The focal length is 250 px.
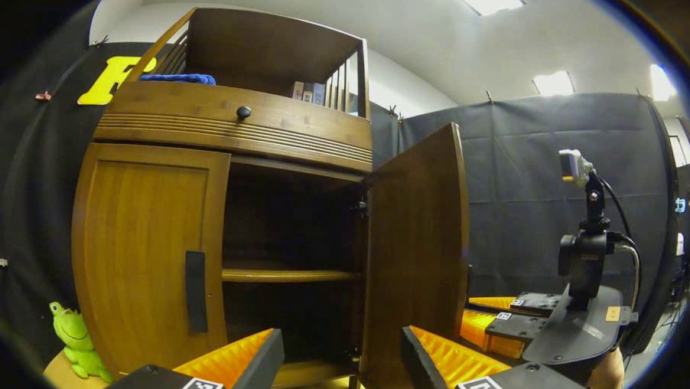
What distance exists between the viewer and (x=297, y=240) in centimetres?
72.1

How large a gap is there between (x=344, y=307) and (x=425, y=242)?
0.323 metres

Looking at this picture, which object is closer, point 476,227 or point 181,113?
point 181,113

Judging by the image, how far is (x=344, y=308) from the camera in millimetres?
507

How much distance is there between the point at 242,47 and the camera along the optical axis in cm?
68.4

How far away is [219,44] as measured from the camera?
645 millimetres

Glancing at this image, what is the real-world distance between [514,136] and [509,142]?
0.044 meters

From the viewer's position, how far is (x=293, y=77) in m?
0.898

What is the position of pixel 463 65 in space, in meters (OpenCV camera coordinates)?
(1.297, -1.654, 2.136)

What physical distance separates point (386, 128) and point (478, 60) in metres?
1.686

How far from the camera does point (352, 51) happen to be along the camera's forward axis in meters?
0.760

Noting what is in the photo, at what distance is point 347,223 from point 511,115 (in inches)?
44.93

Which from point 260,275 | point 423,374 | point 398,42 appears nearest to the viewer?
point 423,374

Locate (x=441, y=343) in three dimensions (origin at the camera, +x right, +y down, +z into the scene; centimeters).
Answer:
(5.3, 8.9, 10.2)

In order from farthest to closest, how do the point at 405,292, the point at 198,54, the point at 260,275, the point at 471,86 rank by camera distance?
1. the point at 471,86
2. the point at 198,54
3. the point at 260,275
4. the point at 405,292

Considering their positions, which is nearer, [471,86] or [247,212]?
[247,212]

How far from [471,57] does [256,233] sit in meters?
2.743

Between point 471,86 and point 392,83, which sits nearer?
point 392,83

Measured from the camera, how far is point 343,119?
0.514 meters

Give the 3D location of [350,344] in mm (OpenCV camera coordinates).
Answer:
(15, 381, 457)

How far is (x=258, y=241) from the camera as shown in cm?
67.1

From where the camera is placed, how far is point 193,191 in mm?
339

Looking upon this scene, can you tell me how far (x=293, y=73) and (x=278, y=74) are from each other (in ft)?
0.199
